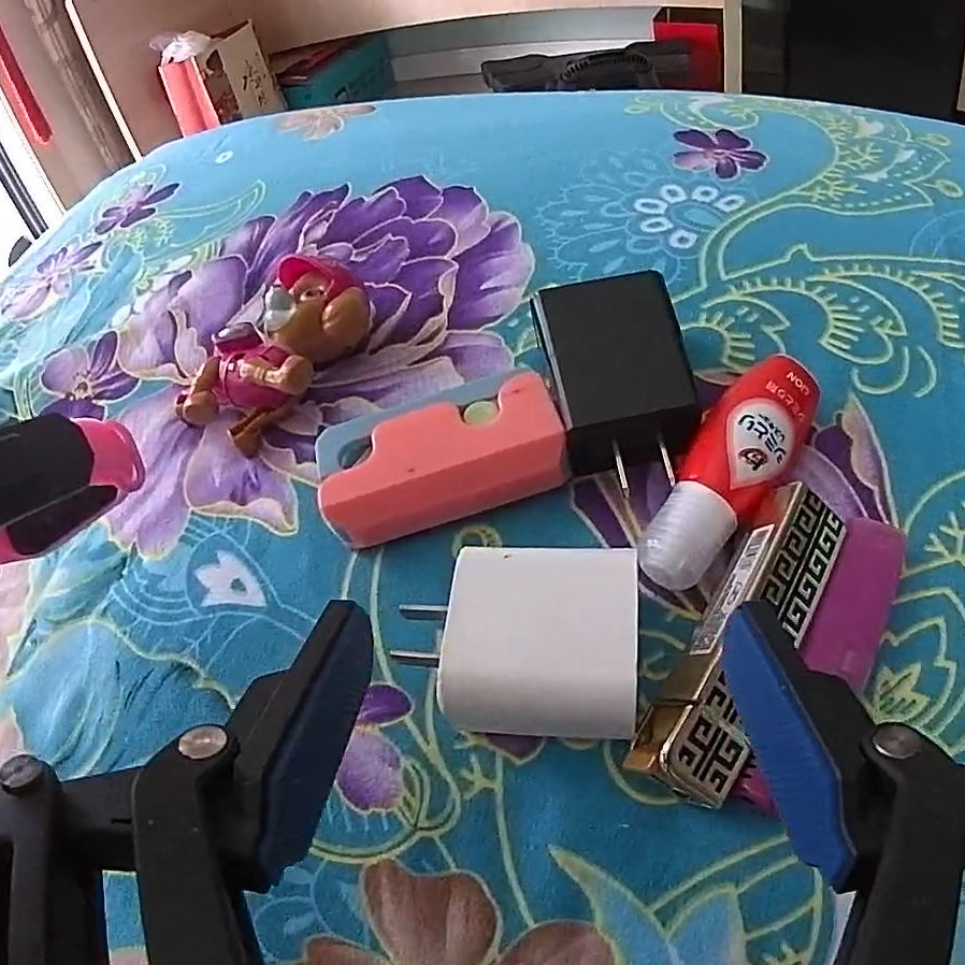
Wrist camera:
Okay, and how long is the pink-orange case in meters? Digits only.
0.068
Depth reading at the white charger at (542,642) in meters? Digits only.
0.133
Which of the toy dog and the black charger at (617,359) is at the greater distance from the camera?
toy dog
What's the actual width across the pink-orange case in meters? Digits only.
0.034
Check whether the width of the black charger at (617,359) is under 0.069 m.
Yep.
Where along the depth axis is the red-and-white tube, counting from the camera in meters? Digits only.
0.163
what depth is the gold patterned lighter at
Measure in meters. Digits only.
0.123
How far is the pink-orange case from me, looking through this camera in meters? Digits only.
0.173
